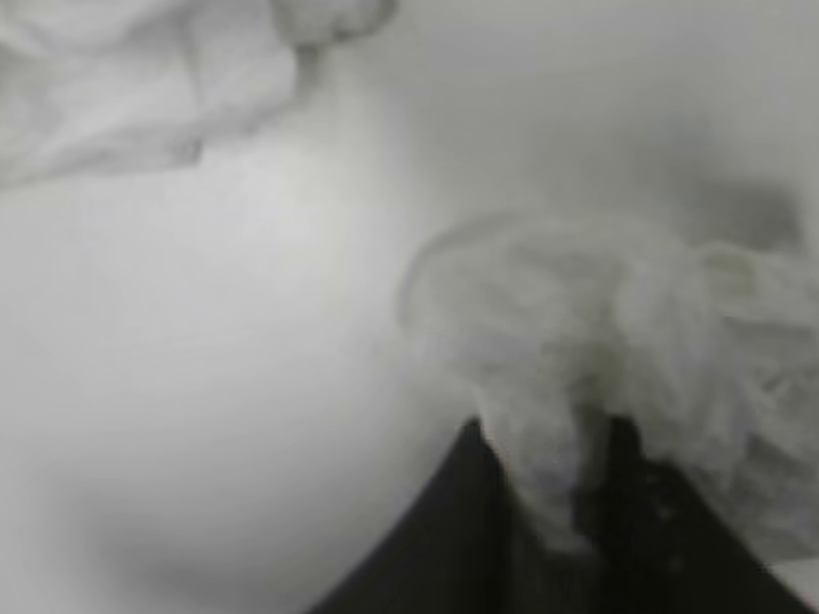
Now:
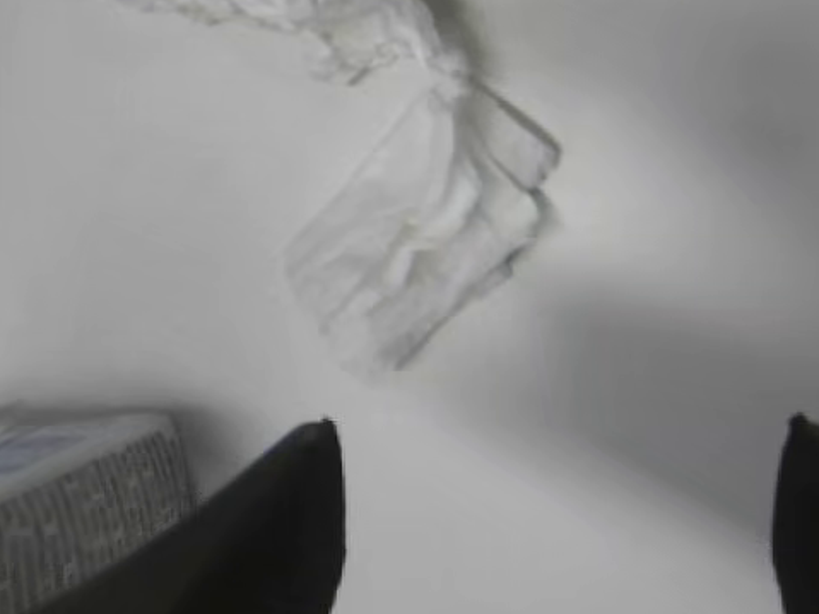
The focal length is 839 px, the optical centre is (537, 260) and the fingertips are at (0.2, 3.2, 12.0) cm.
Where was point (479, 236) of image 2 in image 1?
[160, 76]
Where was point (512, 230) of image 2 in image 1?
[229, 98]
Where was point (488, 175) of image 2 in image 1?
out of view
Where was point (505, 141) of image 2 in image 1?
out of view
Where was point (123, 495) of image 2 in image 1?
out of view
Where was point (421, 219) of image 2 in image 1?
out of view
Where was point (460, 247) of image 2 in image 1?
[114, 75]
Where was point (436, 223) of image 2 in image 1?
[73, 9]
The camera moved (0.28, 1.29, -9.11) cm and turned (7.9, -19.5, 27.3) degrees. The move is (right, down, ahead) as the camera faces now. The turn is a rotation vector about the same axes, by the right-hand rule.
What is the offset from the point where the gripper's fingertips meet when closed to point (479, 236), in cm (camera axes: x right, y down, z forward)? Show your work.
In image 1: (160, 76)
Lens distortion: small
Corrected for the turn = (160, 76) rotated by (-7.9, 19.5, -27.3) degrees = (449, 313)
Parallax in y = 313 - 236 = 77 px
Pixels from centre = 313 - 260 = 53 px
Depth = (focal length × move down - pixels from centre × move ahead) / parallax = (839 × 1.29 - 53 × (-9.11)) / 77 = (1082.31 - (-482.83)) / 77 = 1565.14 / 77 = 20.3 cm
Right of the camera = (x - centre x) × depth / focal length = (479 - 537) × 20.3 / 839 = -1.4 cm
Down from the camera = (y - centre y) × depth / focal length = (236 - 260) × 20.3 / 839 = -0.6 cm
Offset = (right, down, depth) - fingertips = (-1.4, -0.6, 20.3) - (0.2, 3.2, 12.0) = (-1.6, -3.8, 8.3) cm
Would closing now pinch that exact spot? no
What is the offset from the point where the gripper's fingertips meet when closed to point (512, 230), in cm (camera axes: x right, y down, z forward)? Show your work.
In image 1: (229, 98)
Lens distortion: small
Corrected for the turn = (229, 98) rotated by (-7.9, 19.5, -27.3) degrees = (509, 302)
Parallax in y = 302 - 230 = 72 px
Pixels from centre = 302 - 260 = 42 px
Depth = (focal length × move down - pixels from centre × move ahead) / parallax = (839 × 1.29 - 42 × (-9.11)) / 72 = (1082.31 - (-382.62)) / 72 = 1464.93 / 72 = 20.3 cm
Right of the camera = (x - centre x) × depth / focal length = (512 - 537) × 20.3 / 839 = -0.6 cm
Down from the camera = (y - centre y) × depth / focal length = (230 - 260) × 20.3 / 839 = -0.7 cm
Offset = (right, down, depth) - fingertips = (-0.6, -0.7, 20.3) - (0.2, 3.2, 12.0) = (-0.8, -3.9, 8.3) cm
Would closing now pinch that exact spot? no
